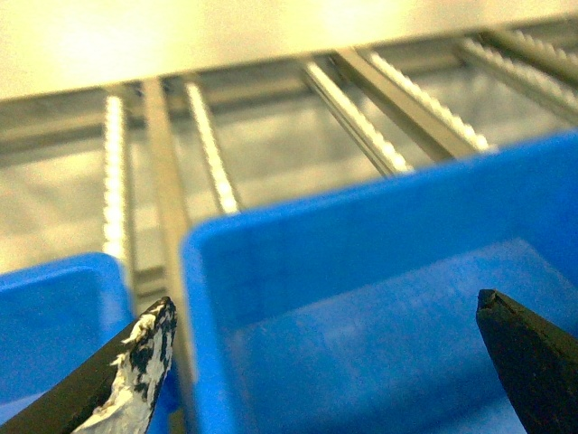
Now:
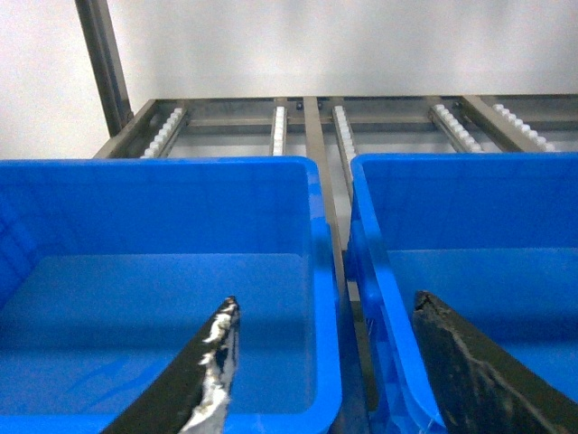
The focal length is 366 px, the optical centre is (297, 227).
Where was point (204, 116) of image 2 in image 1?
[6, 125]
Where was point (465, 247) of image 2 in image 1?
[371, 282]
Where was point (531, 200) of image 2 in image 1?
[440, 218]
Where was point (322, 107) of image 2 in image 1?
[171, 87]
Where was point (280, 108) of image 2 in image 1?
[113, 100]
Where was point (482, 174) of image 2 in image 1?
[379, 208]
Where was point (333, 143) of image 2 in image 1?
[193, 131]
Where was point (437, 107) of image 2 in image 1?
[309, 67]
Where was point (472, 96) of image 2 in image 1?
[346, 48]
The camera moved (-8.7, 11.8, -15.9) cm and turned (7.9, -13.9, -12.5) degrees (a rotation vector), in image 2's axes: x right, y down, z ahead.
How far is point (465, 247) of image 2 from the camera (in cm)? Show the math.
In image 1: (371, 282)
Lens distortion: small
Without the rotation = (371, 282) rotated by (-7.9, 13.9, 12.5) degrees = (452, 369)
Parallax in y = 369 - 247 = 122 px
Pixels from centre = 369 - 227 = 142 px
Depth = (focal length * move down - pixels from centre * move ahead) / parallax = (366 * 11.8 - 142 * (-15.9)) / 122 = (4318.8 - (-2257.8)) / 122 = 6576.6 / 122 = 53.9 cm
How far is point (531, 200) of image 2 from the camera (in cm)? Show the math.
In image 1: (440, 218)
Lens distortion: small
Without the rotation = (440, 218) rotated by (-7.9, 13.9, 12.5) degrees = (550, 318)
Parallax in y = 318 - 200 = 118 px
Pixels from centre = 318 - 227 = 91 px
Depth = (focal length * move down - pixels from centre * move ahead) / parallax = (366 * 11.8 - 91 * (-15.9)) / 118 = (4318.8 - (-1446.9)) / 118 = 5765.7 / 118 = 48.9 cm
